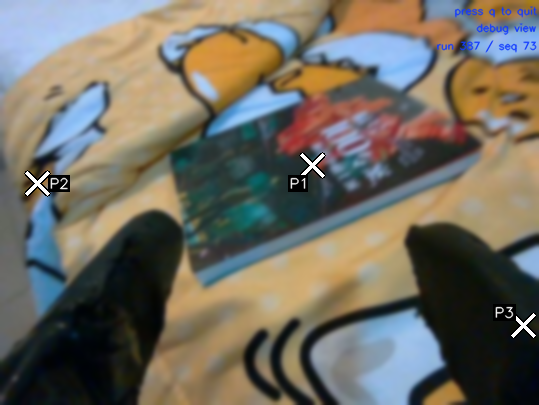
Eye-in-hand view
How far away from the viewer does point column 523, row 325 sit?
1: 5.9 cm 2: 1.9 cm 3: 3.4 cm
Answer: 1
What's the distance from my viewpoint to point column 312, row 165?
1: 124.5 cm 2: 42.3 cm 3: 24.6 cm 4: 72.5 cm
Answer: 3
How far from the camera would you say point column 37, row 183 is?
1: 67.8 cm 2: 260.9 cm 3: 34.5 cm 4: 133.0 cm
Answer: 3
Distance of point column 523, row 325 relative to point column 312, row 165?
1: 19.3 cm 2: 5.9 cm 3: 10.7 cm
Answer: 1
